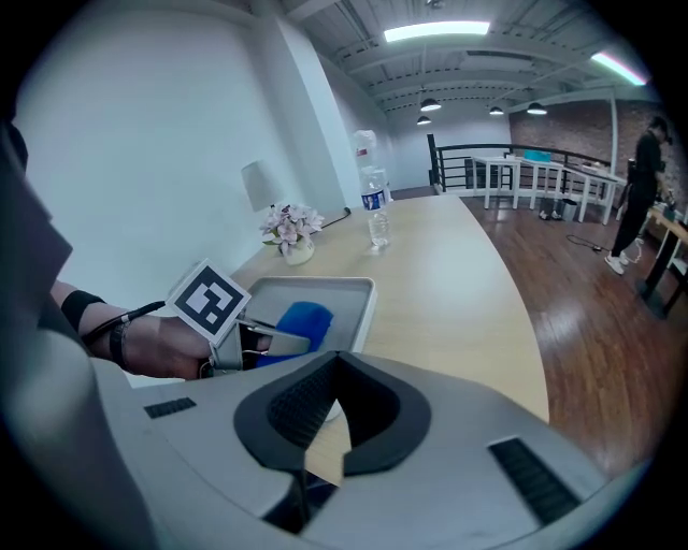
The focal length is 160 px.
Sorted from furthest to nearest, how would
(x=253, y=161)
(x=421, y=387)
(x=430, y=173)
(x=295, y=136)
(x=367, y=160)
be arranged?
(x=430, y=173)
(x=367, y=160)
(x=295, y=136)
(x=253, y=161)
(x=421, y=387)

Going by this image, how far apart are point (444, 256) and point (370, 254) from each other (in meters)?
0.20

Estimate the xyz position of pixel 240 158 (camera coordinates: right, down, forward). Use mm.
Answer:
(-561, -641, 716)

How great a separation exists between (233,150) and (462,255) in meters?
1.13

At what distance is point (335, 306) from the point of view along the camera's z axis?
1.068ft

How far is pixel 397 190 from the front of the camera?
182.74 inches

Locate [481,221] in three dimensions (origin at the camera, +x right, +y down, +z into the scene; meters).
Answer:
(2.011, -0.722, 1.837)

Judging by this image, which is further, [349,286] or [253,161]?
[253,161]

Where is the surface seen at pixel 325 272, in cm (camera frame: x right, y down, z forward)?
(-4.4, 0.0, 47.0)

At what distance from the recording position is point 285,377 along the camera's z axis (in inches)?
2.78

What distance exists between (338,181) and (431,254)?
108.2cm

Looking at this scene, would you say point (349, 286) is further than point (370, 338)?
Yes

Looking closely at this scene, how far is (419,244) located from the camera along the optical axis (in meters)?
0.43

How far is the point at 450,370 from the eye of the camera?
176 millimetres

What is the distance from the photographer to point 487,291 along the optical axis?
0.797 ft

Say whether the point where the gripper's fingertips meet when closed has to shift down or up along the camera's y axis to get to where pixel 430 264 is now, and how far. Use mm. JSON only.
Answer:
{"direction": "up", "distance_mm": 71}

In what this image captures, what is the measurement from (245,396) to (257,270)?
683mm

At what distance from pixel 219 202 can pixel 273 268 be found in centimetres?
46.9

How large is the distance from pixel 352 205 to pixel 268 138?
85.6 centimetres

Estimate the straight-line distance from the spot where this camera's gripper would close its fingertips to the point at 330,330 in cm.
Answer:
18.3

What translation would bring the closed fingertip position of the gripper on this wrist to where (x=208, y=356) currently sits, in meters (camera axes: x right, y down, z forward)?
(-0.140, 0.040, 0.032)

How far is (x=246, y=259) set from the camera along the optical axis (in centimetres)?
81.4

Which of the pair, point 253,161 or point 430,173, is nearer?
point 253,161

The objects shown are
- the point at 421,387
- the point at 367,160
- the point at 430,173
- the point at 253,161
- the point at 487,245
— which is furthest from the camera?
the point at 430,173

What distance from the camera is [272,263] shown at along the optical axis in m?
0.65

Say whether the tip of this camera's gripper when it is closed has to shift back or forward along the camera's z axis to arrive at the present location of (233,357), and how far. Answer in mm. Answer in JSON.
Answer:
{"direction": "forward", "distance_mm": 37}

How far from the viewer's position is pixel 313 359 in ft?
0.30
